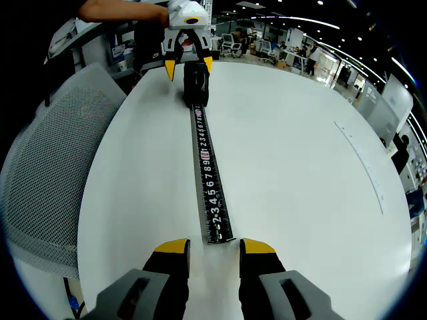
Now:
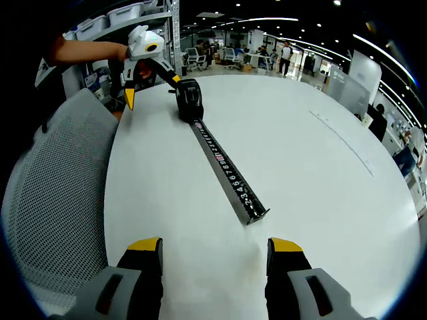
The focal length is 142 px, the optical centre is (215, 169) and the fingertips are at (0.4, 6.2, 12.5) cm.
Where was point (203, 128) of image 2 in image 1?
[202, 117]
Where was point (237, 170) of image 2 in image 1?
[218, 176]
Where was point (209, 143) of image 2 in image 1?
[201, 135]
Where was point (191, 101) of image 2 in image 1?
[195, 84]
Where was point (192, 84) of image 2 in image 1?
[200, 66]
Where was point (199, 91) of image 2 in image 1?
[207, 75]
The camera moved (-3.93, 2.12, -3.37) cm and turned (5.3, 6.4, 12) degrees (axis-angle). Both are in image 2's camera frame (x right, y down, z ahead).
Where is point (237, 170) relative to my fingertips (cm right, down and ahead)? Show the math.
In image 1: (218, 176)
Lens distortion: small
Without the rotation = (218, 176) rotated by (-5.3, -6.4, -12) degrees = (205, 190)
Disparity in x = 205 - 237 = -32 px
Pixels from centre = 205 - 215 = -10 px
Depth = (focal length · move right - pixels from centre · move ahead) / disparity = (142 · (-3.93) - (-10) · (-3.37)) / (-32) = (-558.06 - 33.7) / (-32) = -591.76 / (-32) = 18.5 cm
Right of the camera = (x - centre x) · depth / focal length = (237 - 215) · 18.5 / 142 = 2.9 cm
Down from the camera = (y - centre y) · depth / focal length = (170 - 169) · 18.5 / 142 = 0.1 cm
From the fingertips = (right, down, depth) - fingertips = (2.9, 0.1, 18.5) - (0.4, 6.2, 12.5) = (2.5, -6.1, 6.0) cm
Would the fingertips close on that exact spot? no
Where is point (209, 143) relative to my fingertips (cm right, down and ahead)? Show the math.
In image 1: (201, 135)
Lens distortion: small
Without the rotation = (201, 135) rotated by (-5.3, -6.4, -12) degrees = (180, 153)
Disparity in x = 180 - 209 = -29 px
Pixels from centre = 180 - 215 = -35 px
Depth = (focal length · move right - pixels from centre · move ahead) / disparity = (142 · (-3.93) - (-35) · (-3.37)) / (-29) = (-558.06 - 117.95) / (-29) = -676.01 / (-29) = 23.3 cm
Right of the camera ≈ -0.9 cm
Down from the camera ≈ -4.4 cm
From the fingertips = (right, down, depth) - fingertips = (-0.9, -4.4, 23.3) - (0.4, 6.2, 12.5) = (-1.3, -10.6, 10.8) cm
Would the fingertips close on that exact spot? no
